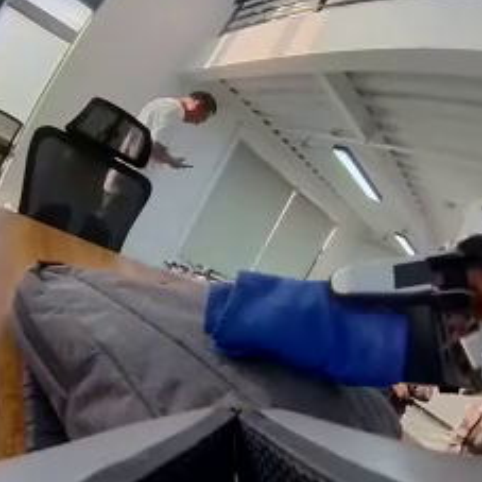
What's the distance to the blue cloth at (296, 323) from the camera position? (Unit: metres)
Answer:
Its depth is about 0.228 metres.
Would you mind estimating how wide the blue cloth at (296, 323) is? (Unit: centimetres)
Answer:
I'd estimate 6.8 centimetres.
